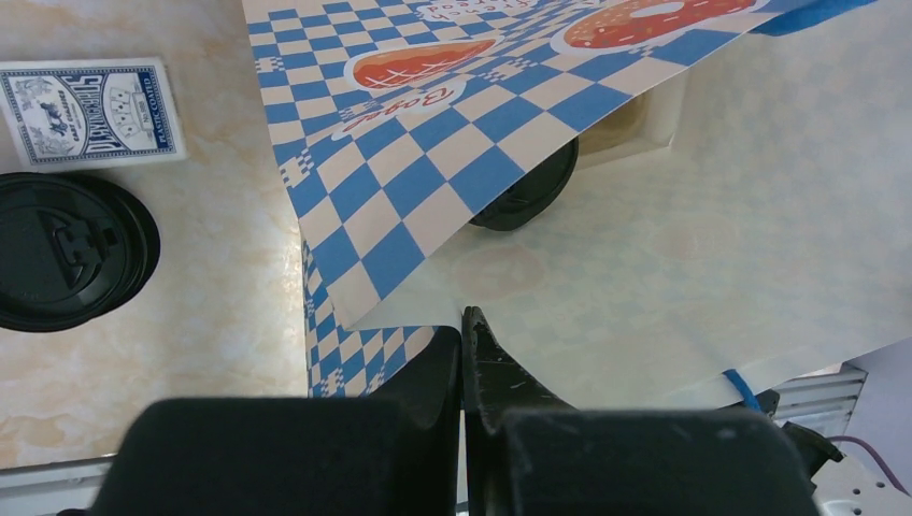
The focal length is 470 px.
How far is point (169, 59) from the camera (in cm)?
31.1
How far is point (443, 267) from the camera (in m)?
0.277
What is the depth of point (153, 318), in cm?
35.4
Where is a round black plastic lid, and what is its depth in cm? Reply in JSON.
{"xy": [68, 257], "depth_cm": 27.8}
